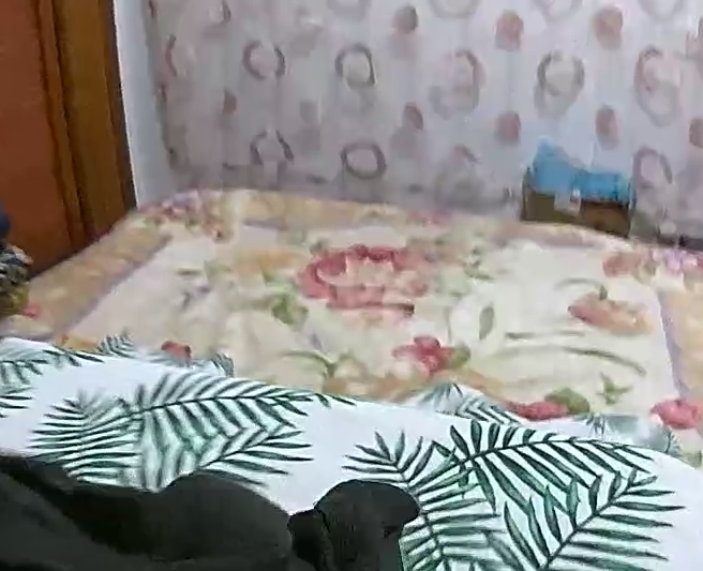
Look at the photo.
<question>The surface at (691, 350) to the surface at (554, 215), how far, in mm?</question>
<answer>About 906 mm.</answer>
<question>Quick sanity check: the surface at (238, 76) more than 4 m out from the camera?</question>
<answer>no</answer>
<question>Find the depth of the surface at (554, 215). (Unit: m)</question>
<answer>Around 1.818 m.</answer>
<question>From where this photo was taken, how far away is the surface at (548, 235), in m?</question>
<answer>Maybe 1.391 m.</answer>
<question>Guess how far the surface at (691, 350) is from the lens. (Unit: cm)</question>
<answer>Approximately 96.0 cm.</answer>
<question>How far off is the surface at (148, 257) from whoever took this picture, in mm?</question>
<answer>About 1249 mm.</answer>
